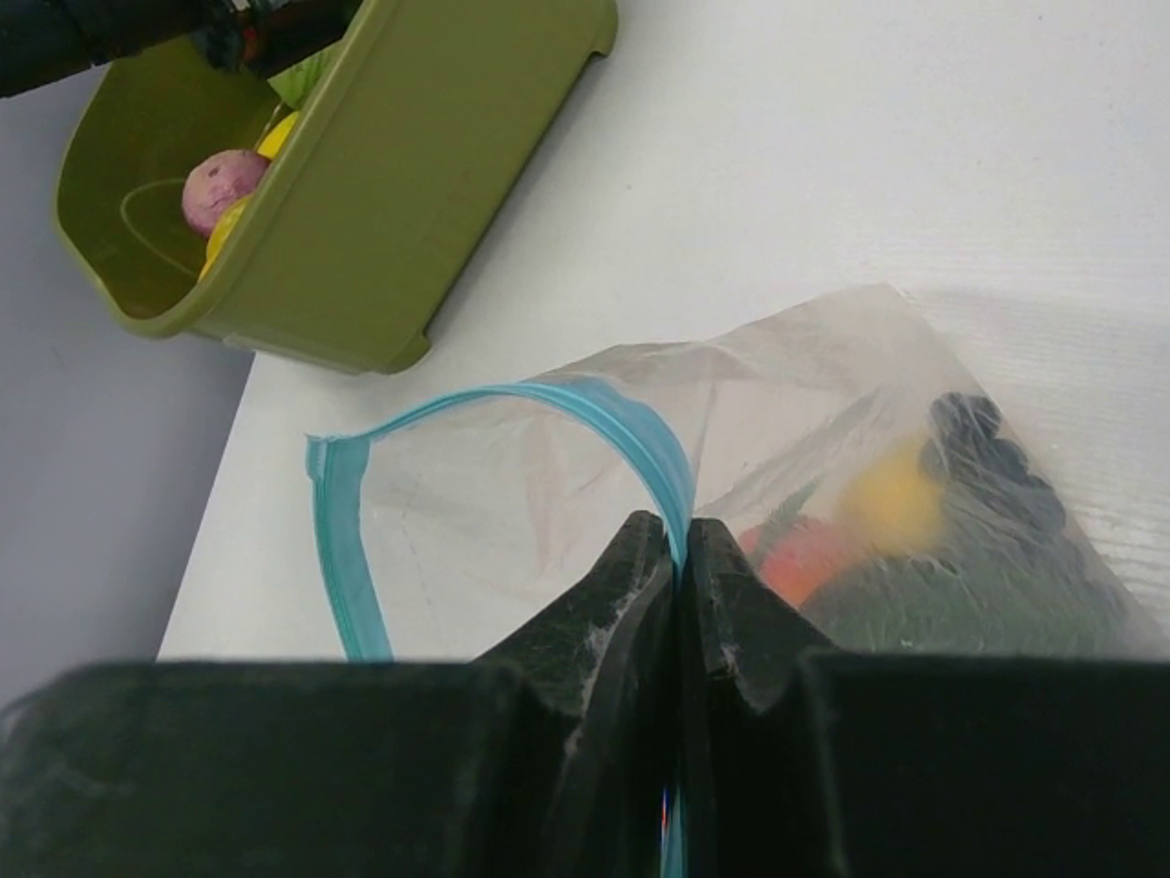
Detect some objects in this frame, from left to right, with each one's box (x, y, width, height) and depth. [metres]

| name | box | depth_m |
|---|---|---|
| olive green plastic bin | [57, 0, 561, 373] | 0.467 |
| pink round toy | [183, 150, 88, 88] | 0.568 |
| yellow toy fruit | [837, 437, 108, 119] | 0.359 |
| dark purple grape bunch | [921, 391, 145, 147] | 0.360 |

